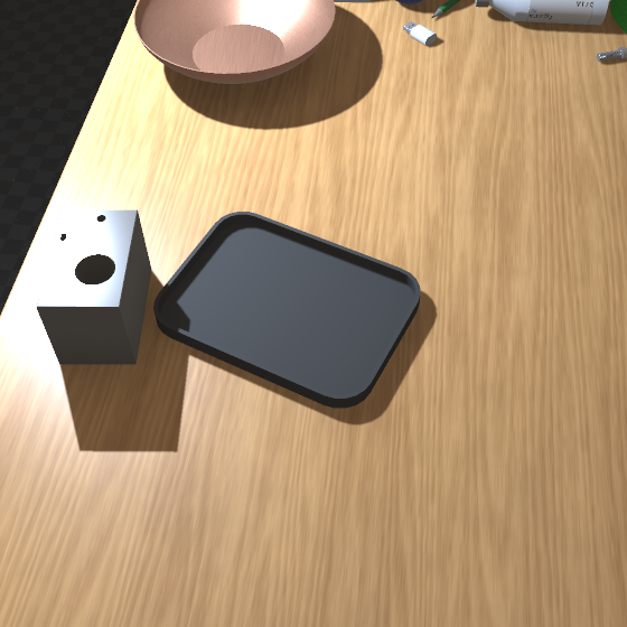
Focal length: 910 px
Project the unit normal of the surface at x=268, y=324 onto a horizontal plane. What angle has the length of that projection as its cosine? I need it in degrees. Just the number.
90

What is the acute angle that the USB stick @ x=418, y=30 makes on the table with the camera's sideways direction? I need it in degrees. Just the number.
48

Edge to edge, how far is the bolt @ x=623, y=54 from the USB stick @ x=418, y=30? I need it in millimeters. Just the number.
161

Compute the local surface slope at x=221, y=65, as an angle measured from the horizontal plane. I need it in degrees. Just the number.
0

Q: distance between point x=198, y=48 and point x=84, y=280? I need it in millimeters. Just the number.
353

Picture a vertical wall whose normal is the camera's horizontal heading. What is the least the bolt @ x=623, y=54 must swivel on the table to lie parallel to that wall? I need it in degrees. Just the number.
14

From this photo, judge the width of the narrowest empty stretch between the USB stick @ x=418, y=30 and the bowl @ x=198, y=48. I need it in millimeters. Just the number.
87

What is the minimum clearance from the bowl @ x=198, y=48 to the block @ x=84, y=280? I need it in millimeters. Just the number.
195

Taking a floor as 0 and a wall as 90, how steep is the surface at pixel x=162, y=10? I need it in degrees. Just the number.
44

